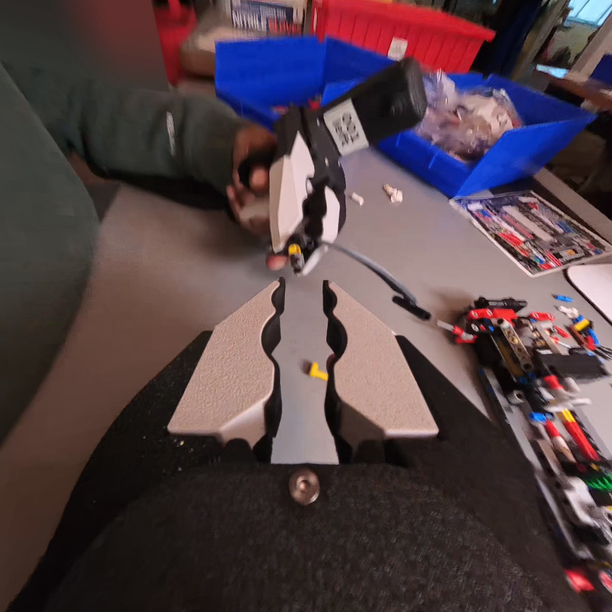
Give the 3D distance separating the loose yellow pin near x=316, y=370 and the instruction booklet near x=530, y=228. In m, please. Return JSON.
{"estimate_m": 0.41}

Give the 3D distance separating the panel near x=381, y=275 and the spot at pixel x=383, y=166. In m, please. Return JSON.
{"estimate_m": 0.36}

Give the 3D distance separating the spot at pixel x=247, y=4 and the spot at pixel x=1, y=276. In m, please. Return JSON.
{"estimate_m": 0.99}

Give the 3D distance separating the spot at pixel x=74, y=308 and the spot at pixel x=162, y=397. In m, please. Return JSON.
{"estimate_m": 0.21}

